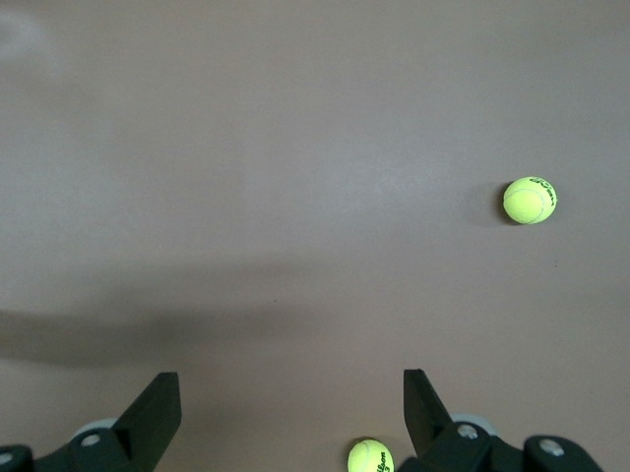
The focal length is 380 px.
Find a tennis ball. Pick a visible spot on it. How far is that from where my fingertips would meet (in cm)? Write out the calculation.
Where the fingertips would meet: pixel (292, 376), depth ≈ 16.4 cm
Tennis ball: pixel (530, 199), depth ≈ 51.5 cm
Ahead = object depth − fingertip depth = 51.5 − 16.4 = 35.1 cm
Right of the fingertips ≈ 30.0 cm
Down from the fingertips ≈ -11.2 cm
Total distance = √(ahead² + right² + down²) = √(35.1² + 30.0² + (-11.2)²) = 47.5 cm
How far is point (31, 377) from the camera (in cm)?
59.8
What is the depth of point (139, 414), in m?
0.12
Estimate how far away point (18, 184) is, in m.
0.58
